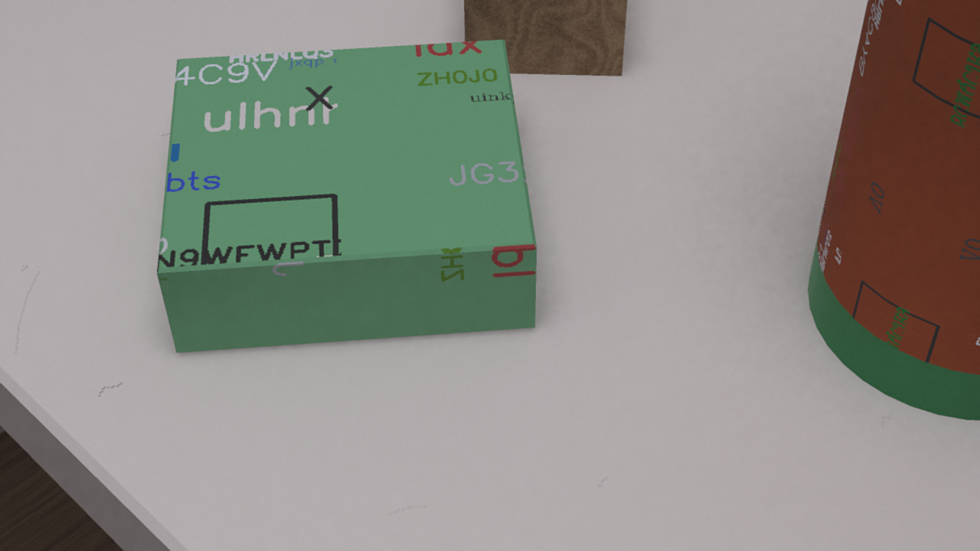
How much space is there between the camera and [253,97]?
13.87 inches

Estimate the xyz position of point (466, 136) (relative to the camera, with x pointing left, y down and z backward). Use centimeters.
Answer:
(0.5, -3.2, -34.2)

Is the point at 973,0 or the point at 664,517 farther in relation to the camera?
the point at 664,517

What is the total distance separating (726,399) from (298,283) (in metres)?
0.097

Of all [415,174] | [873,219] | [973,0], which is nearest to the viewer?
[973,0]

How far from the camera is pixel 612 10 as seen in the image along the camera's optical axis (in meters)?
0.385

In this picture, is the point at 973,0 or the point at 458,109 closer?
the point at 973,0

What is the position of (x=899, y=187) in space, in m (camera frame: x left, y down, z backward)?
(-0.080, -0.017, -0.288)

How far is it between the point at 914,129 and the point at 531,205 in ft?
0.370

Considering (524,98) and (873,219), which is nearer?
(873,219)

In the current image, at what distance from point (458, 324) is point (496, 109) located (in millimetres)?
53

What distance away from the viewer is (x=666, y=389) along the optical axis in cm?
32.5

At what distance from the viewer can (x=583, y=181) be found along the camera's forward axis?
1.219 feet

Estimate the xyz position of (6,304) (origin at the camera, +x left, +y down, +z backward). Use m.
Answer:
(0.112, 0.007, -0.344)

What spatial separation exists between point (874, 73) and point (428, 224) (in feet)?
0.325

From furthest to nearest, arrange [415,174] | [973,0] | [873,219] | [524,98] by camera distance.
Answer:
[524,98] > [415,174] > [873,219] > [973,0]

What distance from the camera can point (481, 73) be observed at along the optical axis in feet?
1.174

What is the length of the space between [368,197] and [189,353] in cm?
5.4

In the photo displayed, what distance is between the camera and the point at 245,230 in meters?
0.321

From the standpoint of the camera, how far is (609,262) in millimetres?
352

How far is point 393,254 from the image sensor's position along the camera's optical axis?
31.6 centimetres

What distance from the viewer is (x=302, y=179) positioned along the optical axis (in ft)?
1.090

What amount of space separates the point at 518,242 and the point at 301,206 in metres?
0.049
